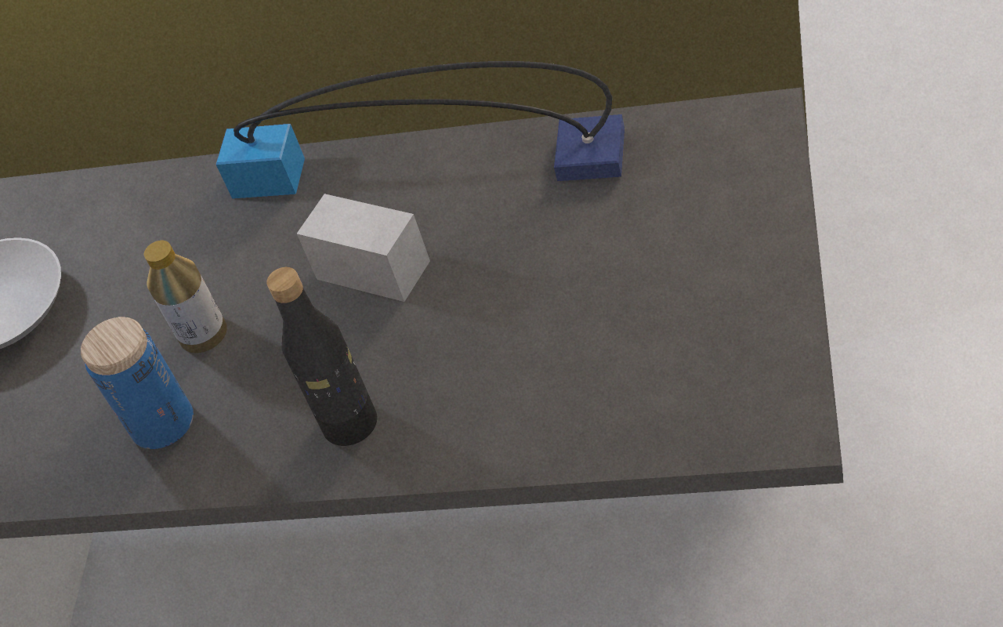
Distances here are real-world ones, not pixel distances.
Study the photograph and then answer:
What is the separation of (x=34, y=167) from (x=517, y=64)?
0.97m

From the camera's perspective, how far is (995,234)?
2679 millimetres

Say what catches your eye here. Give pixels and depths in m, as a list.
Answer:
- jar (136, 382): 1.554 m

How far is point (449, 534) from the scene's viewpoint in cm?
251.0

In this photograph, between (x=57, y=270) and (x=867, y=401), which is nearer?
(x=57, y=270)

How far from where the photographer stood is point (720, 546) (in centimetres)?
239.4

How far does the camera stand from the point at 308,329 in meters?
1.47

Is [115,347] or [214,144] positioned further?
[214,144]

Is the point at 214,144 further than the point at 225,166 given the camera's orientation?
Yes

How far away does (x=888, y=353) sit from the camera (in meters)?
2.56

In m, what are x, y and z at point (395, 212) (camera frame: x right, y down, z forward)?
(-0.116, -0.110, 1.685)

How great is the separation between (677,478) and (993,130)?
1.62 metres

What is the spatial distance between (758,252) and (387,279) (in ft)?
1.32

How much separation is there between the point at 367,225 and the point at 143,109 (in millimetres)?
709

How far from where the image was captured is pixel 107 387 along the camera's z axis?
61.15 inches

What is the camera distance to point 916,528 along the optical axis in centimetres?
234.6

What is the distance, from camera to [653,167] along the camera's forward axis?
1759mm

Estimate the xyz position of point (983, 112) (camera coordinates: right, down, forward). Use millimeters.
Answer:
(900, -375, 2869)
